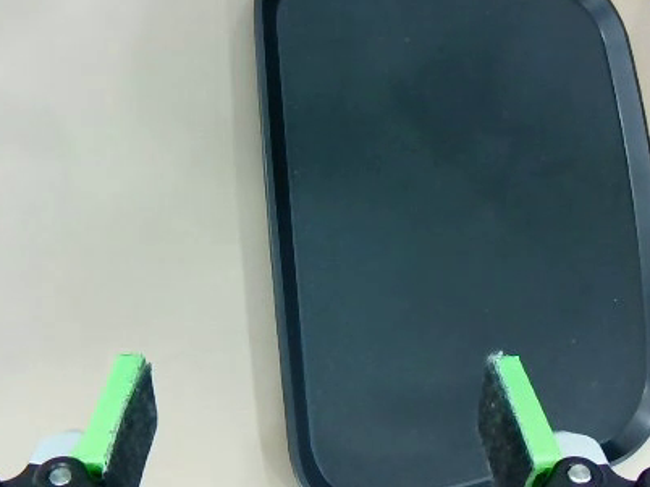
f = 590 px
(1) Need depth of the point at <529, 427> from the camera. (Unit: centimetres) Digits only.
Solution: 10.3
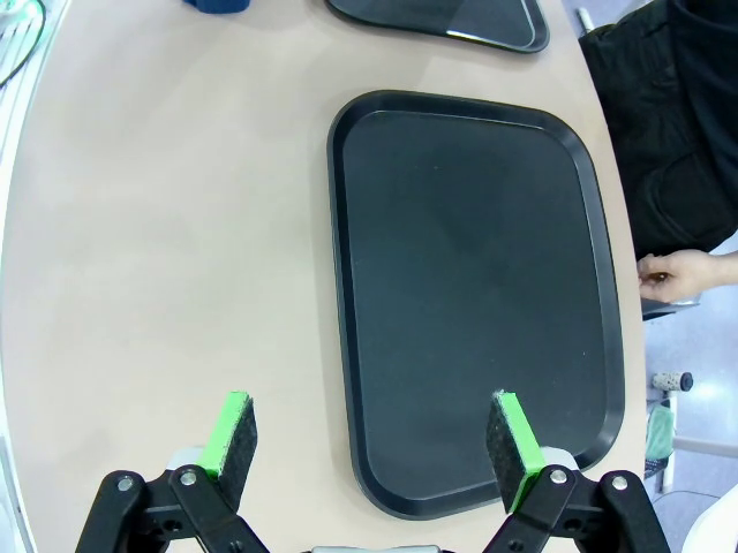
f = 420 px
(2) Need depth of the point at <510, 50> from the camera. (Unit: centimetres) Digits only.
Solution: 37.8
